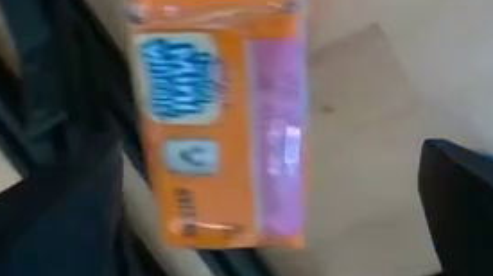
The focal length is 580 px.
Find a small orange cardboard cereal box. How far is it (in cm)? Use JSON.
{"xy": [219, 2], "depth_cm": 12.9}
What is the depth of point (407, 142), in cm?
27.2
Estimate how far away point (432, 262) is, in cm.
29.9
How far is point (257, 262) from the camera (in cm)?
30.2
